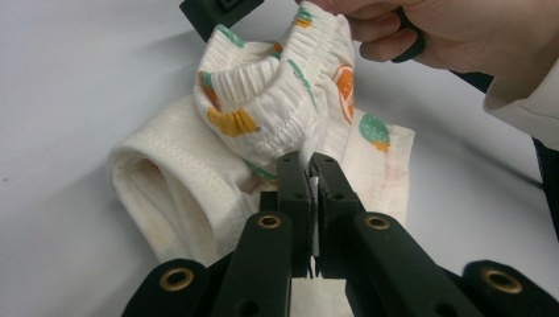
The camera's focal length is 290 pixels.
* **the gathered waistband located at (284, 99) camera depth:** 10 cm
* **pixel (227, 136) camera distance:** 9 cm
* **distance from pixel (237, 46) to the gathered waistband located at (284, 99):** 6 cm
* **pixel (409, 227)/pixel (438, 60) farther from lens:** Pixel (438, 60)
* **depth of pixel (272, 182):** 11 cm
